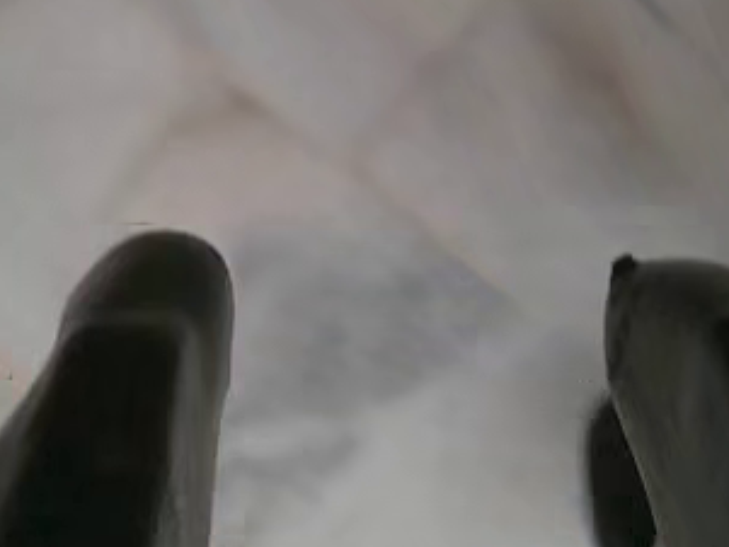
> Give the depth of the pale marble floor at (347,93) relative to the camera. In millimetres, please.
630
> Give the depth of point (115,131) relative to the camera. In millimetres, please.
645
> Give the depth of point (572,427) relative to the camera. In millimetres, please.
621
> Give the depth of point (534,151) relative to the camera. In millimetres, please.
621
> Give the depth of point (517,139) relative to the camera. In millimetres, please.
622
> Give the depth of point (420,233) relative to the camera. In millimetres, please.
629
